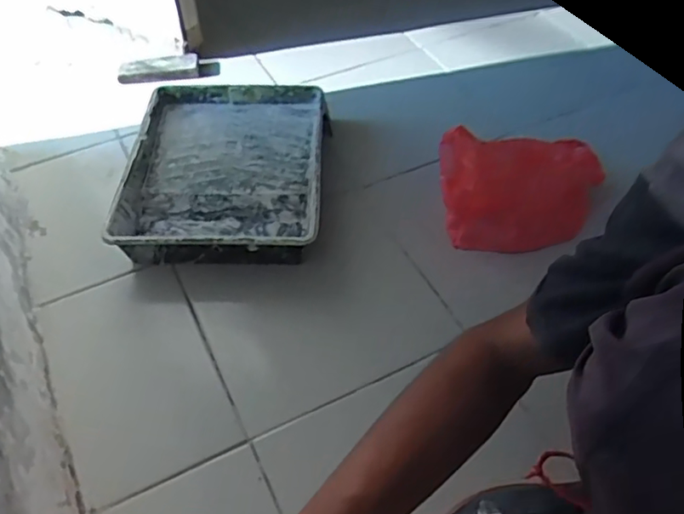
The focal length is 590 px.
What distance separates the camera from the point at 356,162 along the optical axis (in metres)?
0.94

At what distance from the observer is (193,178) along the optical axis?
2.953 feet

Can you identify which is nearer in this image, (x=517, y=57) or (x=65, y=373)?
(x=65, y=373)

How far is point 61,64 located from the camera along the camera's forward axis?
3.698 ft

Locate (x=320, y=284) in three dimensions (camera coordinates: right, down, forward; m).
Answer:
(-0.032, 0.041, 0.881)

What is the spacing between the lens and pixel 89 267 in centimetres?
87.9

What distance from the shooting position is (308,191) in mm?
883

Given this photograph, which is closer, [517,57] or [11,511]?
[11,511]

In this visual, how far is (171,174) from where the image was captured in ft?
2.94

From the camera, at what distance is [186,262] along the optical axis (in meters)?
0.83

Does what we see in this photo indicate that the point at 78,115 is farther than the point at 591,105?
Yes

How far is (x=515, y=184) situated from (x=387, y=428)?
0.48 m

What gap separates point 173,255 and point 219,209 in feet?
0.35

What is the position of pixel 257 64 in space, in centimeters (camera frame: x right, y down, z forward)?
(-16.8, -38.3, 117.6)

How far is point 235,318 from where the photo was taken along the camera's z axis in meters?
0.86

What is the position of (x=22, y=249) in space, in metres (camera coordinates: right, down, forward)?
(-0.455, -0.010, 0.842)

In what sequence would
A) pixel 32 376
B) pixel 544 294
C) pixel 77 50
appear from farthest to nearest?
pixel 77 50, pixel 32 376, pixel 544 294

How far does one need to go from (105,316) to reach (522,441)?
56.6 centimetres

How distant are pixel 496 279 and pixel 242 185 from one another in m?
0.40

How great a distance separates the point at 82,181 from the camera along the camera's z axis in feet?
3.15

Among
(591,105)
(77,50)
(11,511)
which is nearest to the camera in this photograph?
(11,511)

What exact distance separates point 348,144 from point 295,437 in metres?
0.51

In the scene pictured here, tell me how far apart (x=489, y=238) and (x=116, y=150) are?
639 mm
